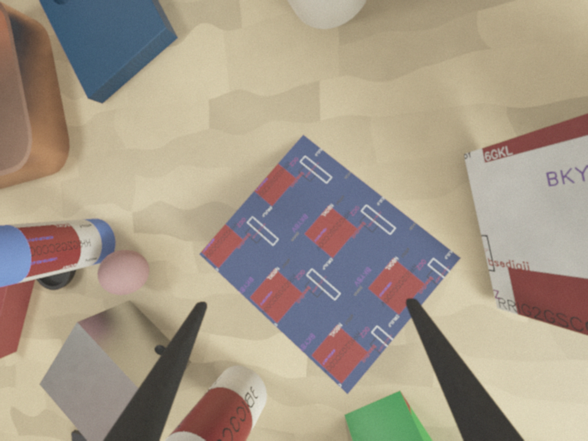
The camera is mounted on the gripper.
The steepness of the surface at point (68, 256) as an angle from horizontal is 90°.
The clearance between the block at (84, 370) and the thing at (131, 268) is 1.8 cm.
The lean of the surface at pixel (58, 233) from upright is 0°.
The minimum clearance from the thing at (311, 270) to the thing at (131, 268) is 6.8 cm.
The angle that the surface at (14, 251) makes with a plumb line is 0°.
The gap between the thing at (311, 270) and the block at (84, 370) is 10.6 cm.
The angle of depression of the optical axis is 74°.
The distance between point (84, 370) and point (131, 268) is 8.9 cm.
